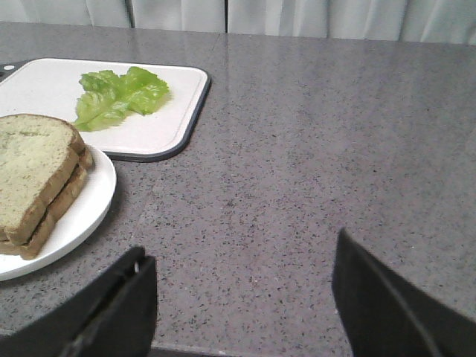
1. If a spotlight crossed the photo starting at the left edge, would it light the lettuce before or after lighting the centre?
before
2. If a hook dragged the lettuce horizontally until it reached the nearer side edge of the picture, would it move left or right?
left
